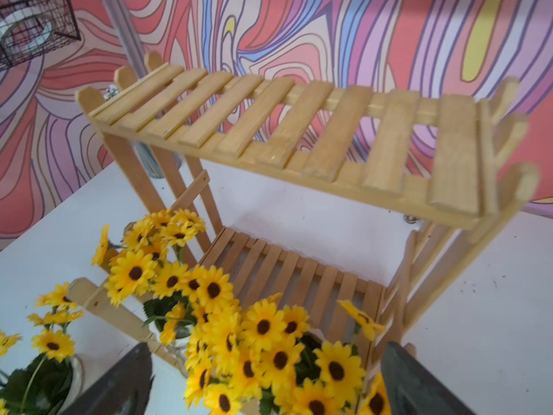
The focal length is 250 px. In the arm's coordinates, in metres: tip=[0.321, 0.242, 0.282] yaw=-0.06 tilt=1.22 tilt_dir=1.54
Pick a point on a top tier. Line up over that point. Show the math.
Top tier: pixel (453, 198)
Spot straight below the gripper: (283, 407)
Gap right in the image ≈ 0.089 m
Gap up in the image ≈ 0.058 m
Image right, in the arm's axes = (cos(yaw), sin(yaw)) = (cos(-0.06), sin(-0.06)) = (0.998, -0.060)
Image up, in the arm's axes = (-sin(yaw), cos(yaw)) = (0.060, 0.998)
Move = gap right · image right + gap up · image up = 0.089 · (0.998, -0.060) + 0.058 · (0.060, 0.998) = (0.092, 0.053) m
Goal = tip + move = (0.321, 0.242) + (0.092, 0.053) = (0.413, 0.295) m
Distance to move = √(0.092² + 0.053²) = 0.106 m
Lined up already (within 0.02 m)? 0.106 ≥ 0.02, so no
